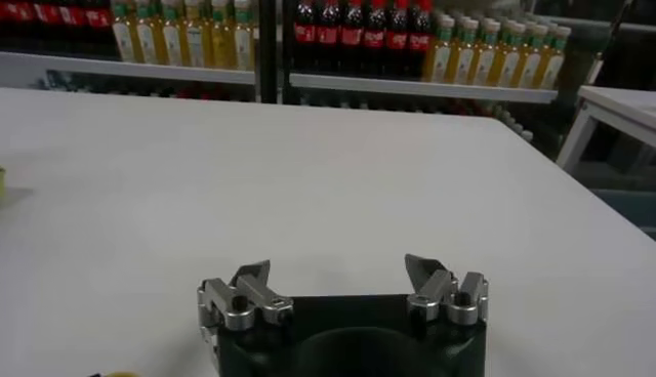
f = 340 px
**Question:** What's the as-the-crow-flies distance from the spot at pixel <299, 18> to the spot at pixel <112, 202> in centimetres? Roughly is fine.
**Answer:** 85 centimeters.

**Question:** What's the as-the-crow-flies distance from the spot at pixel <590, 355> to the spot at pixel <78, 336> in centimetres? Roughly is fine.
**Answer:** 36 centimeters.

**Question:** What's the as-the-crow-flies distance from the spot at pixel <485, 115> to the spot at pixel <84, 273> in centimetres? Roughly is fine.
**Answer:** 130 centimeters.

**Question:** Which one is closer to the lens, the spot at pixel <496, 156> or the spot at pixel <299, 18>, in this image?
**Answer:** The spot at pixel <496, 156>.

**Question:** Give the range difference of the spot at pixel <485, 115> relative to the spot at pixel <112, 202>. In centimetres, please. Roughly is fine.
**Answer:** 91 centimeters.

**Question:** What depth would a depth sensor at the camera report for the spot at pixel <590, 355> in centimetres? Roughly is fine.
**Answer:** 25 centimeters.

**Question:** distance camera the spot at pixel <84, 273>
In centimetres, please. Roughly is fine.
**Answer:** 27 centimeters.

